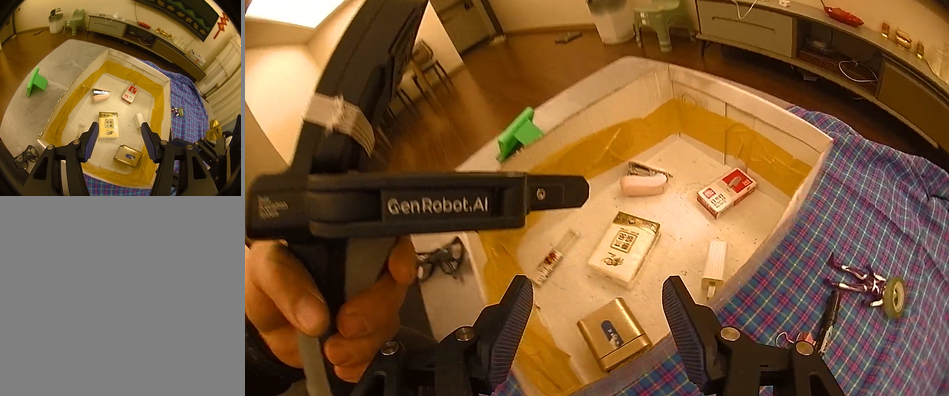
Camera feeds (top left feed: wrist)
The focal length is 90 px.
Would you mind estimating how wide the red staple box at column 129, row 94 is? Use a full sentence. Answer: The red staple box at column 129, row 94 measures 1.5 inches across.
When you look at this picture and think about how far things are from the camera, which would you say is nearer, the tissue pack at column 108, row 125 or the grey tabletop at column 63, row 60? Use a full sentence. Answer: Of the grey tabletop at column 63, row 60 and the tissue pack at column 108, row 125, the one nearer the lens is the tissue pack.
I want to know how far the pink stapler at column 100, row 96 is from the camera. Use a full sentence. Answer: From the look of it, the pink stapler at column 100, row 96 is 11.1 inches from the camera.
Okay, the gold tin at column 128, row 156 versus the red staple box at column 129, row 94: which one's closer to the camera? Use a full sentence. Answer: For the gold tin at column 128, row 156 versus the red staple box at column 129, row 94, closer to the camera is the gold tin.
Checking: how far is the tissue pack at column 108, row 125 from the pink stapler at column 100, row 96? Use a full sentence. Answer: A string stretched from the tissue pack at column 108, row 125 to the pink stapler at column 100, row 96 would measure 3.7 inches.
